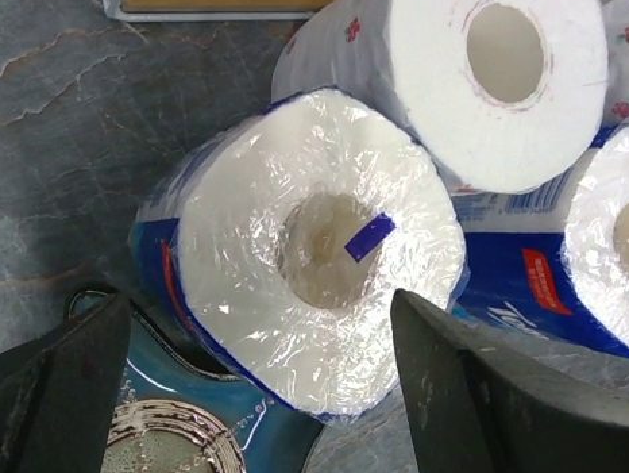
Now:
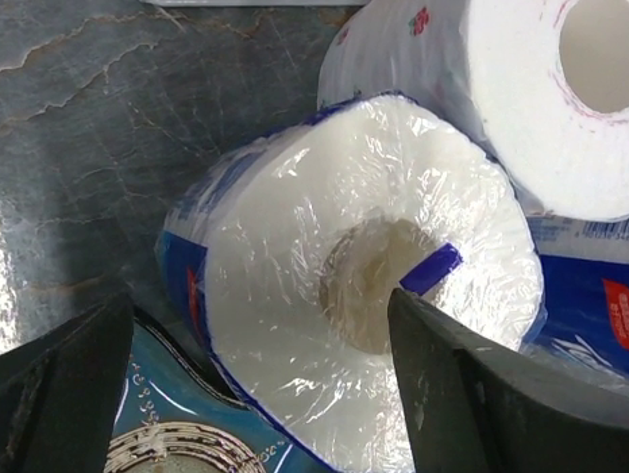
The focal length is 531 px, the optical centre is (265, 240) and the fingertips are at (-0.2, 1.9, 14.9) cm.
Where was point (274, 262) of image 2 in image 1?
[236, 229]
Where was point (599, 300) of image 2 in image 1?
[521, 267]
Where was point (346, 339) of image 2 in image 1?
[300, 296]
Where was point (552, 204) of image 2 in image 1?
[469, 179]
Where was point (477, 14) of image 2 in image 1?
[396, 22]
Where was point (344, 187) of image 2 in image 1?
[292, 165]
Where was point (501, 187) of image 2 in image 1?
[424, 164]
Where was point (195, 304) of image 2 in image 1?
[169, 270]
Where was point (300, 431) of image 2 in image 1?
[264, 375]
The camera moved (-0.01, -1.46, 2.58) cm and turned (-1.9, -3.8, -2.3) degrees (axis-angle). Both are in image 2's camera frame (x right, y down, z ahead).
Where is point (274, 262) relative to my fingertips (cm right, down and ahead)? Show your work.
Same point in image 1: (236, 229)
Lens distortion: small
With the camera's turn undone = (236, 229) rotated by (1.9, 3.8, 2.3) degrees = (272, 211)
Shift in y = 211 − 262 = -51 px
Pixels from centre = 211 − 240 = -29 px
Depth = (focal length × move down − pixels from centre × move ahead) / shift = (531 × (-1.46) − (-29) × 2.58) / (-51) = (-775.26 − (-74.82)) / (-51) = -700.44 / (-51) = 13.7 cm
Right of the camera = (x − centre x) × depth / focal length = (274 − 265) × 13.7 / 531 = 0.2 cm
Down from the camera = (y − centre y) × depth / focal length = (262 − 240) × 13.7 / 531 = 0.6 cm
Offset = (right, down, depth) − fingertips = (0.2, 0.6, 13.7) − (-0.2, 1.9, 14.9) = (0.4, -1.3, -1.2) cm
Between the fingers? maybe
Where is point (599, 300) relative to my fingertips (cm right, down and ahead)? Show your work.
Same point in image 1: (521, 267)
Lens distortion: small
With the camera's turn undone = (521, 267) rotated by (1.9, 3.8, 2.3) degrees = (564, 261)
Shift in y = 261 − 300 = -39 px
Pixels from centre = 261 − 240 = 21 px
Depth = (focal length × move down − pixels from centre × move ahead) / shift = (531 × (-1.46) − 21 × 2.58) / (-39) = (-775.26 − 54.18) / (-39) = -829.44 / (-39) = 21.3 cm
Right of the camera ≈ 13.6 cm
Down from the camera ≈ 2.5 cm
Offset = (right, down, depth) − fingertips = (13.6, 2.5, 21.3) − (-0.2, 1.9, 14.9) = (13.8, 0.6, 6.4) cm
Between the fingers? no
